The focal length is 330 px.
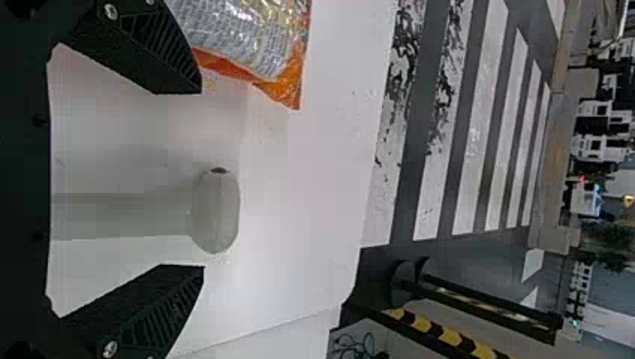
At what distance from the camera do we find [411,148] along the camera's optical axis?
211.3cm

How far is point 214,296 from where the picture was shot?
33.0cm

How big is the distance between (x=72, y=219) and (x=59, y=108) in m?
0.079

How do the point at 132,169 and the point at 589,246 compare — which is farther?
the point at 589,246

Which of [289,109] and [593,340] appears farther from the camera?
[593,340]

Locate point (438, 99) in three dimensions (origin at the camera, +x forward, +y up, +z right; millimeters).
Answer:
(2314, 562, 823)

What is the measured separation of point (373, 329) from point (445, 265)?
3.594 ft

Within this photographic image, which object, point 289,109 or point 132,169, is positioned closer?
point 132,169

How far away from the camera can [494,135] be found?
3367mm

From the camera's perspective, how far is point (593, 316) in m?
10.645

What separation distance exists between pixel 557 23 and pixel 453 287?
4.945 meters

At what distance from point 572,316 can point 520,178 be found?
31.366ft

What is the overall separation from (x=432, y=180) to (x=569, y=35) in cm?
483.6

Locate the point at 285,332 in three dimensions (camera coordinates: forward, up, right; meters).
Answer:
(0.431, -0.206, -0.050)

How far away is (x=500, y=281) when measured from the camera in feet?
14.528

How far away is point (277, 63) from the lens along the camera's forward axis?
0.904ft

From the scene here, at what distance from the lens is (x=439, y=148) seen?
7.983 ft

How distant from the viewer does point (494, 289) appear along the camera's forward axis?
4253mm

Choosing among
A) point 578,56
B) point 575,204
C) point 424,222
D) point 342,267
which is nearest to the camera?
point 342,267

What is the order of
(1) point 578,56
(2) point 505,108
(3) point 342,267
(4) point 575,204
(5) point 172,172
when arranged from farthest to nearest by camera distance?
(4) point 575,204, (1) point 578,56, (2) point 505,108, (3) point 342,267, (5) point 172,172

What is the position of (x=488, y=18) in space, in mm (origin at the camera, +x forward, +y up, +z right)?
(2842, 1408, 1465)

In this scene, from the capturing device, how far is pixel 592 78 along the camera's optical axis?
518.2cm

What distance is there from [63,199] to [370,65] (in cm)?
39.0
